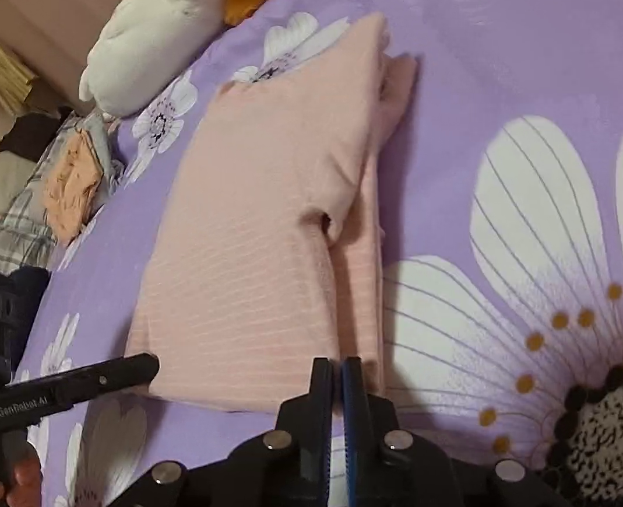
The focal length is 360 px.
Q1. From this vantage point, how far off is the spot at (513, 471) (cm)? Return JSON.
A1. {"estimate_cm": 6}

Q2. Locate the bedspread with one point. Return JSON.
A2. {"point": [572, 44]}

Q3. Depth reading at the garment at (268, 224) (cm)? Return JSON.
A3. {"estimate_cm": 16}

